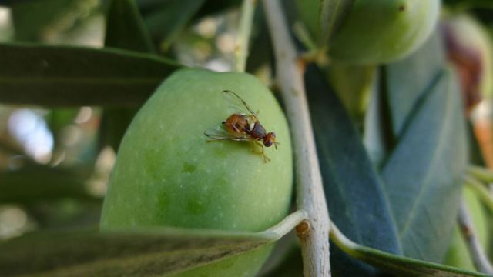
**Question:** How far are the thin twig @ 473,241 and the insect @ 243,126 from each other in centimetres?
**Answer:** 3.5 cm

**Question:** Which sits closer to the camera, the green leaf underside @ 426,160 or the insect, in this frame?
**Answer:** The insect

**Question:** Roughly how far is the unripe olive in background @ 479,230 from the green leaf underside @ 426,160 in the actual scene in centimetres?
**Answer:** 1.5 cm

